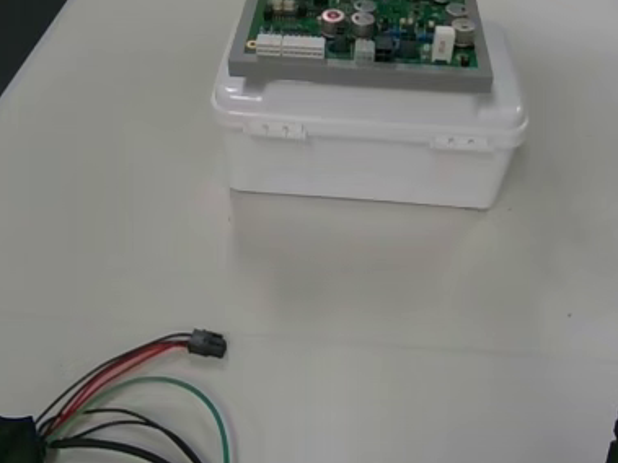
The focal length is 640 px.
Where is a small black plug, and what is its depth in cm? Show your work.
Pixel: (199, 341)
Opposite edges: (188, 341), (225, 345)
Size in the image = √((225 − 188)² + (345 − 341)²) = 37 px
Actual size ≈ 2.6 cm
Depth = focal length × actual size ÷ size in the image = 640 × 2.6 ÷ 37 = 45.0 cm
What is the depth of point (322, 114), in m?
0.486
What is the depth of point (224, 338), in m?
0.466
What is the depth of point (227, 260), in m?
0.519
